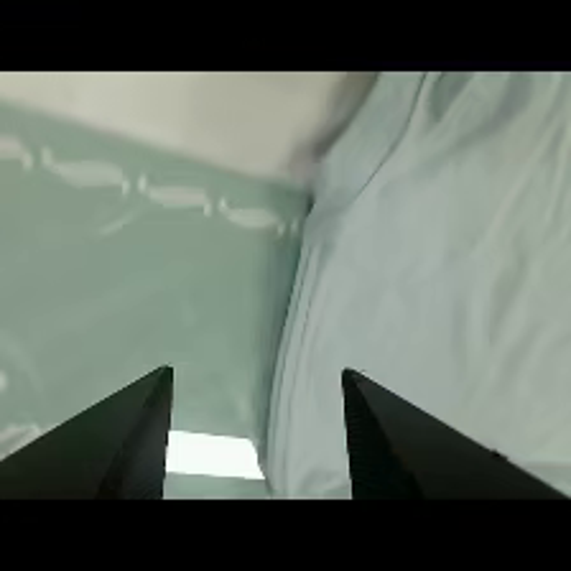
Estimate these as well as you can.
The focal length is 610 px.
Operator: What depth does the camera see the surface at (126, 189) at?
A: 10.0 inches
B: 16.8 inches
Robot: A
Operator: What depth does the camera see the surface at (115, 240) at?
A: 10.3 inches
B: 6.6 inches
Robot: A
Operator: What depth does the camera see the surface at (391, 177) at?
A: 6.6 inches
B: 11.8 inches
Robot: B
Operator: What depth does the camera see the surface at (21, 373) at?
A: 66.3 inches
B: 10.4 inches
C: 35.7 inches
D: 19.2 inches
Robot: B
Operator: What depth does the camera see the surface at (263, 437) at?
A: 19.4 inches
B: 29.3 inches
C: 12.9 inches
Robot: C
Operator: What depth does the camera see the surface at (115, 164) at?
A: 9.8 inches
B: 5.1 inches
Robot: A
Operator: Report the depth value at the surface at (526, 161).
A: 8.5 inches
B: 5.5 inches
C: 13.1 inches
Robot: C
